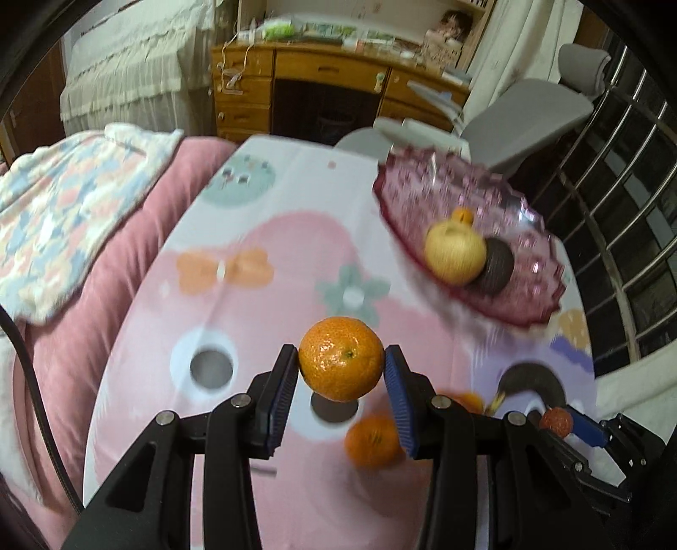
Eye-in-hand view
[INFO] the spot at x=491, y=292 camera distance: 25.2 cm
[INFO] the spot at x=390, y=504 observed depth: 16.1 cm
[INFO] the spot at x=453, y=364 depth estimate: 23.6 cm
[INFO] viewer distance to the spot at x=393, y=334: 24.3 cm
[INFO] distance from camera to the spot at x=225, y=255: 25.7 cm
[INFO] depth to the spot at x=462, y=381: 22.8 cm
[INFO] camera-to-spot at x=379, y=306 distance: 25.6 cm
